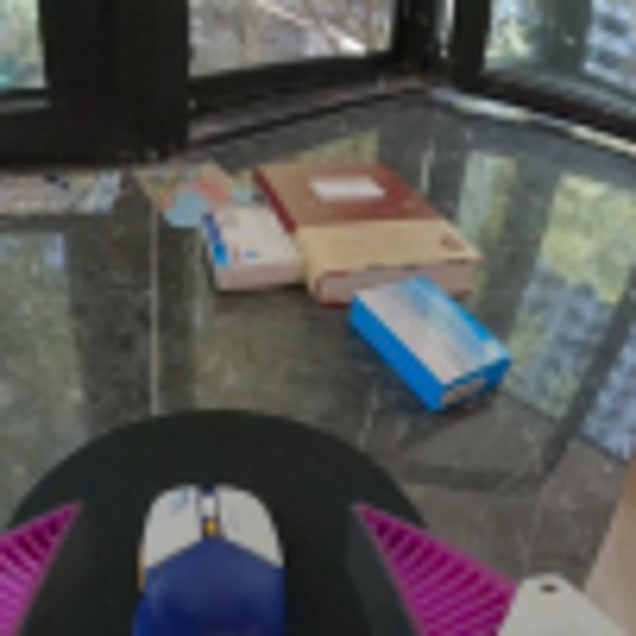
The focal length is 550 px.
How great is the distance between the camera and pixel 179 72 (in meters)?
0.576

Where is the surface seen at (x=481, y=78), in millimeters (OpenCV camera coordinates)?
(365, -496, 1055)

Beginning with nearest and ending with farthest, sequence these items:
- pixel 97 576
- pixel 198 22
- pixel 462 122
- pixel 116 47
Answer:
pixel 97 576
pixel 116 47
pixel 198 22
pixel 462 122

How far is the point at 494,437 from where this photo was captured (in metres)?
0.344

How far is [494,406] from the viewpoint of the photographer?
36.8 cm

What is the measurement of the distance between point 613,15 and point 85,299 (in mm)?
1172

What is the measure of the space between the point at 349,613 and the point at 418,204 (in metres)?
0.408

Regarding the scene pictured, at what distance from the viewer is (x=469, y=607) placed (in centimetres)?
10.3

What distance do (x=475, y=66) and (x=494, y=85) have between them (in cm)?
5.9

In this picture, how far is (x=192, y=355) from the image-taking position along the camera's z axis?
14.49 inches

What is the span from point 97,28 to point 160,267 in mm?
289

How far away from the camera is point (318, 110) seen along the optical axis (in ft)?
2.750

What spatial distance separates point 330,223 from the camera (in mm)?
487

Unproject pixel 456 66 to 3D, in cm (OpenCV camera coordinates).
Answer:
(31.1, -52.1, 105.2)

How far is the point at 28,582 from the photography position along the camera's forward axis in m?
0.096

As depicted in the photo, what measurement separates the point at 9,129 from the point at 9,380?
384mm

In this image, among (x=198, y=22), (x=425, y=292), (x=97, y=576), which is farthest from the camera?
(x=198, y=22)

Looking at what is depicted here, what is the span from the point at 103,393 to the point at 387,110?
78.7cm

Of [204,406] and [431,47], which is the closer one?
[204,406]

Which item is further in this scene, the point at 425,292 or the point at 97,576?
the point at 425,292

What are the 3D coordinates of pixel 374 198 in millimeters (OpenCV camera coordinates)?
(59, -119, 542)

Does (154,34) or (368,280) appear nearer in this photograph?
(368,280)

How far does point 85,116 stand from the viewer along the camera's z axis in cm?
55.9
